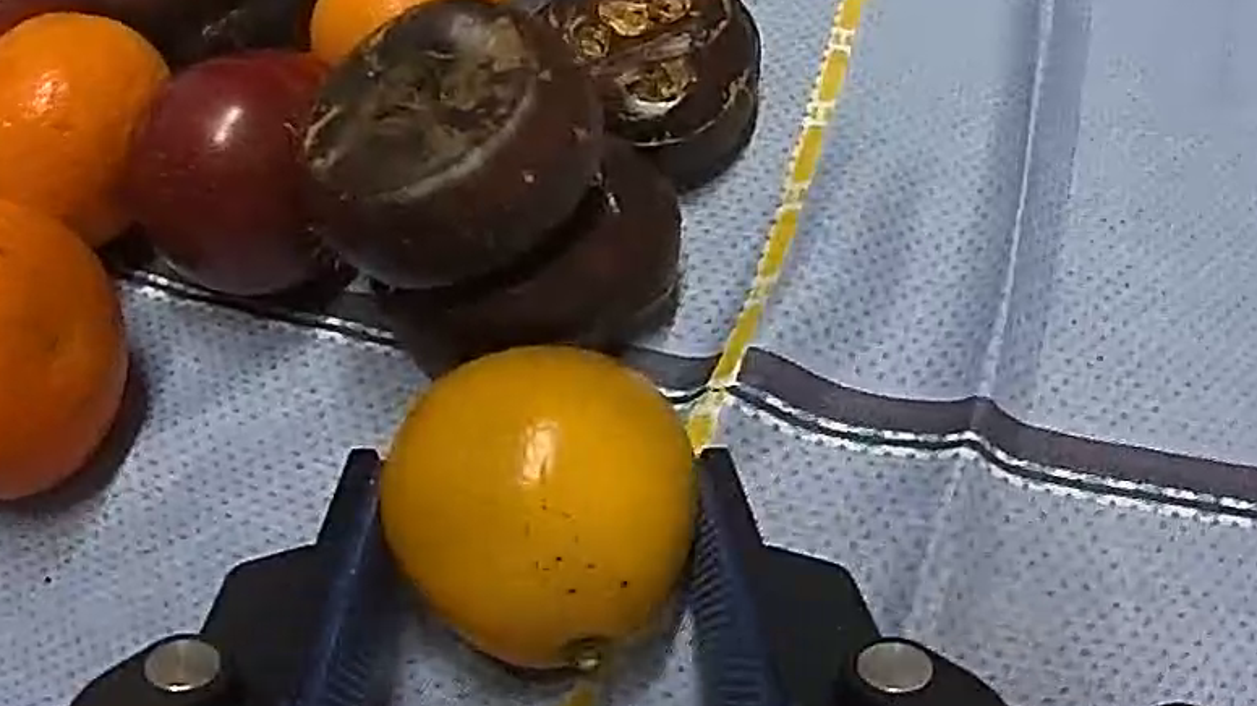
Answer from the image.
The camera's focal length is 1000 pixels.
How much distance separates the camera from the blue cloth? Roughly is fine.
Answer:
129 mm
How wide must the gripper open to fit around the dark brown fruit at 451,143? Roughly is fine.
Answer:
39 mm
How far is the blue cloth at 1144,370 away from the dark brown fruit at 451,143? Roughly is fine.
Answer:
107 mm
